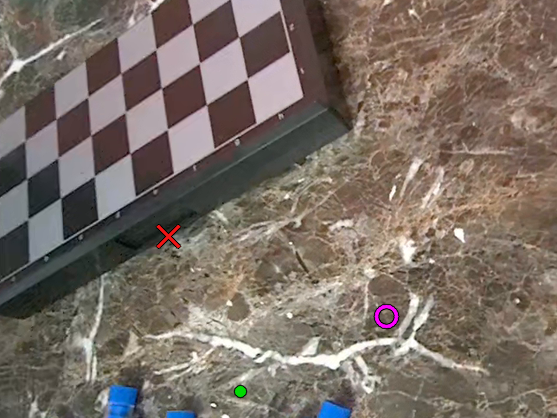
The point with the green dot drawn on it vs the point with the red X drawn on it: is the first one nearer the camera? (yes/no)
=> yes
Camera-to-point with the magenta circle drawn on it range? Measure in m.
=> 0.305 metres
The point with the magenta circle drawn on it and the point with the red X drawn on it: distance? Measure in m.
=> 0.176 metres
